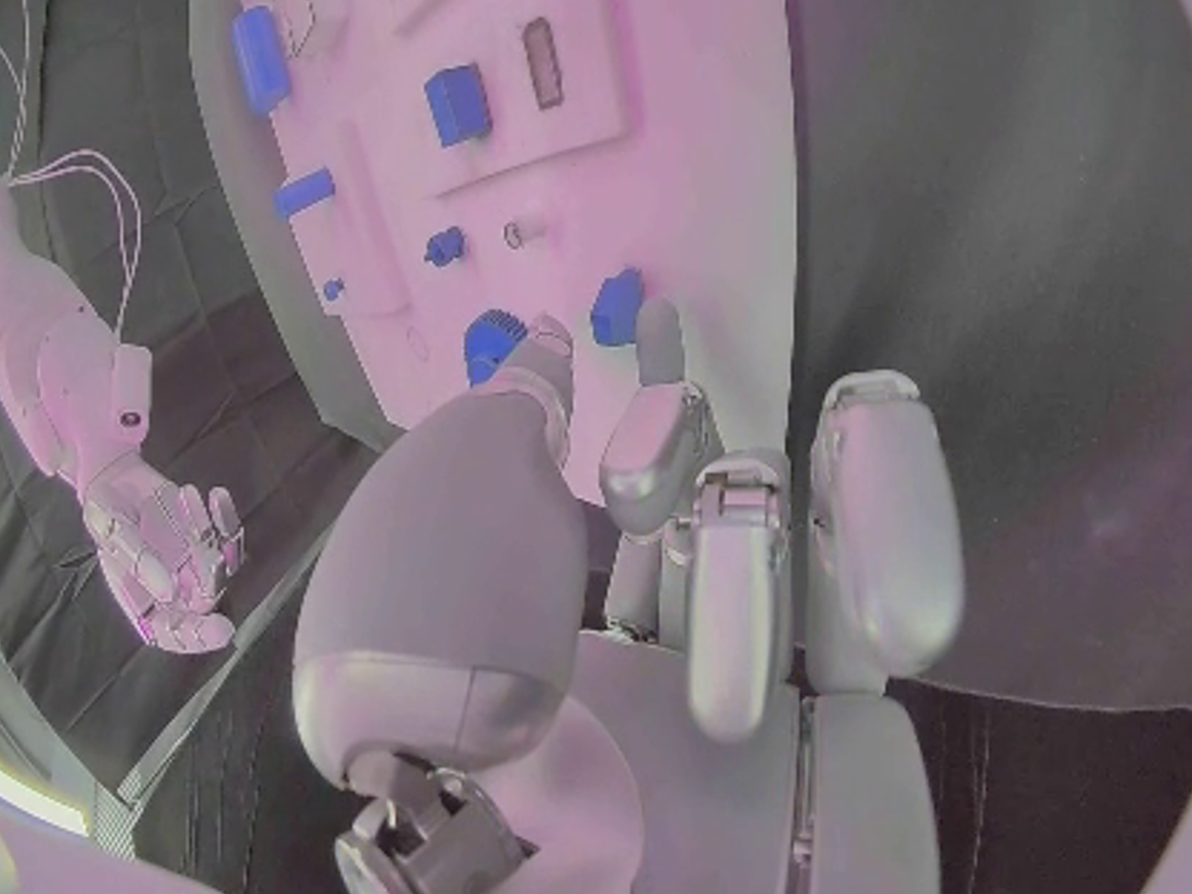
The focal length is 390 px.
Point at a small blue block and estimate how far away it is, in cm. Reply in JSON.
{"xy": [459, 113], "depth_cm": 12.0}
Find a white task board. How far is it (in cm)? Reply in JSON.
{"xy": [646, 176], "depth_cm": 12.0}
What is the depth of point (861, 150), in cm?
8.6
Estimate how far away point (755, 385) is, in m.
0.14
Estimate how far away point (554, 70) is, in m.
0.11
